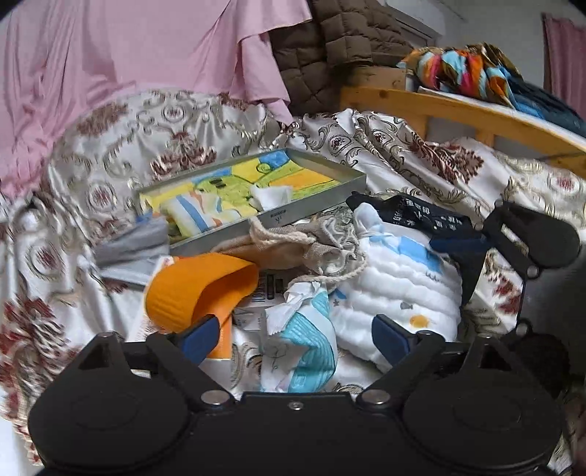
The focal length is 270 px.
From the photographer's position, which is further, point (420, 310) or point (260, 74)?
point (260, 74)

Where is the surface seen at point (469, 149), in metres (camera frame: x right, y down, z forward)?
(0.326, -0.195, 0.414)

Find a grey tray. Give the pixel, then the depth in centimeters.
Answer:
[314,208], 39.7 centimeters

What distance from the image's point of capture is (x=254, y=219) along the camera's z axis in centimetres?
20.7

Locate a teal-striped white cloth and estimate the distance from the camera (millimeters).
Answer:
(307, 347), 142 millimeters

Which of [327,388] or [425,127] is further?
[425,127]

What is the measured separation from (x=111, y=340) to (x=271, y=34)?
0.97 m

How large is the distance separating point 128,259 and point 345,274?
0.22 meters

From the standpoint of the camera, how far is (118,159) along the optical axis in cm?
45.5

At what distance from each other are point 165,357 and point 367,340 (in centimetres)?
16.0

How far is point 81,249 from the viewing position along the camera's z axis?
28.1 centimetres

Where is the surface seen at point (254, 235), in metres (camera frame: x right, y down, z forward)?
(-0.032, -0.013, 0.205)

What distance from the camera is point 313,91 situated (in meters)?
0.76

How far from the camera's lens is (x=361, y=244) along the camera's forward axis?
0.22 metres

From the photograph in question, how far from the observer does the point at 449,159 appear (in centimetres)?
43.6

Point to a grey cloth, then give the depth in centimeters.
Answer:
[132, 249], 25.1 centimeters

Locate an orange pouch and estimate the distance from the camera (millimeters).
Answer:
(193, 289), 155 millimeters

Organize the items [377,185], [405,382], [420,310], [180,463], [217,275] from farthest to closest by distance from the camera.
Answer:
[377,185] > [420,310] > [217,275] > [405,382] > [180,463]

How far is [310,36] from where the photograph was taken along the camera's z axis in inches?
27.12

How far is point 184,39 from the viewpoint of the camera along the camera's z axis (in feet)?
2.42

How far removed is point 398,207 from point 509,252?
129 mm
